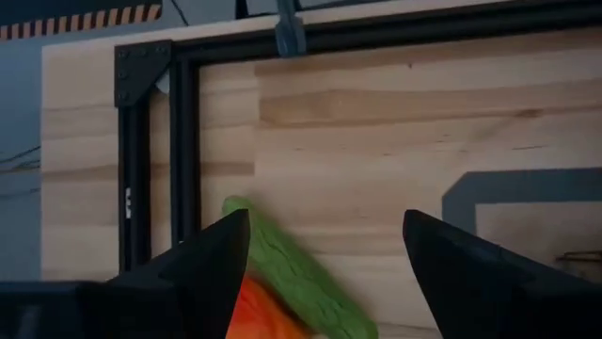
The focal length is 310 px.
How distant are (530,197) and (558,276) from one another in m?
0.224

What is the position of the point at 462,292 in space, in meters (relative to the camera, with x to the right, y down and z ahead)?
(0.039, 0.030, 0.075)

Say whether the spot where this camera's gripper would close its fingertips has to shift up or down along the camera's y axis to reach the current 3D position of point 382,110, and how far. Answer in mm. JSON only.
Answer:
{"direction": "up", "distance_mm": 73}

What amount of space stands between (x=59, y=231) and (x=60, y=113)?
12.5 cm

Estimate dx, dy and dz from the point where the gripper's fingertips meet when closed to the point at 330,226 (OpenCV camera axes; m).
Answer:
(0.014, 0.029, 0.161)

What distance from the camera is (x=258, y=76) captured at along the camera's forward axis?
11.30 inches

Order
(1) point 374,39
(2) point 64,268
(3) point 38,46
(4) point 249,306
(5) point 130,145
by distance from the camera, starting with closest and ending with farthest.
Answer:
(4) point 249,306 < (1) point 374,39 < (5) point 130,145 < (2) point 64,268 < (3) point 38,46

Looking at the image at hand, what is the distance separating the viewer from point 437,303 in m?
0.086

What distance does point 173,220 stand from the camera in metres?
0.279

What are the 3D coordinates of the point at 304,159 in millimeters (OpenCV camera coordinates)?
(1, -12, 277)

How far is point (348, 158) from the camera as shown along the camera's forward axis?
10.63 inches

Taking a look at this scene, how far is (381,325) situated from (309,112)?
0.196 metres

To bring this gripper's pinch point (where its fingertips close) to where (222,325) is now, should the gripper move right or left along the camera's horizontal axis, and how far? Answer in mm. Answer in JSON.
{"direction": "left", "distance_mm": 32}

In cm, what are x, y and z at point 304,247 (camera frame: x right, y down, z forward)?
(0.1, 6.7, 27.4)

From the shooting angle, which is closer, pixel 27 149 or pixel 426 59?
pixel 426 59

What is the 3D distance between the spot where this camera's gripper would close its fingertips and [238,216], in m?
0.033

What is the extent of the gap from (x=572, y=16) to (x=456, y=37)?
79mm

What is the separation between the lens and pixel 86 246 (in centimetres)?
31.3

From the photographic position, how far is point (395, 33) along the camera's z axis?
250 millimetres

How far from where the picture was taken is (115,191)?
0.305 metres

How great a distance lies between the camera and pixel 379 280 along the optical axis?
26.2 centimetres

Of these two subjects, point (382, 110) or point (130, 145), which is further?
point (130, 145)

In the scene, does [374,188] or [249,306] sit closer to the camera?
[249,306]

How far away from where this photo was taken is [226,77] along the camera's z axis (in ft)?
0.960

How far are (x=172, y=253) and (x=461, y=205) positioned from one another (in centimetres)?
24.3

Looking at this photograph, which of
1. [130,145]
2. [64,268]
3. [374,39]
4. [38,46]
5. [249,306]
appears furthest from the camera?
[38,46]

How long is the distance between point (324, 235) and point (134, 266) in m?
0.180
